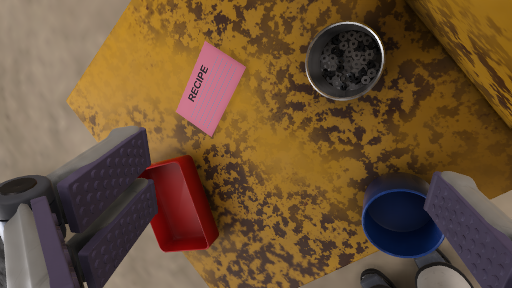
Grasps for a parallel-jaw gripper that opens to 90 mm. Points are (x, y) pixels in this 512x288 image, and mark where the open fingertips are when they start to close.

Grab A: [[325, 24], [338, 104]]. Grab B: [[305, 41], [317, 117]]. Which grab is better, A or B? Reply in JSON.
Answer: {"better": "A", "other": "slips"}

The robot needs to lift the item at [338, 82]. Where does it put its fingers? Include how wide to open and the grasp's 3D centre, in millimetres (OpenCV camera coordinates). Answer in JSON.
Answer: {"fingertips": [[310, 41], [392, 56]], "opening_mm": 90, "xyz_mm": [104, -106, 328]}

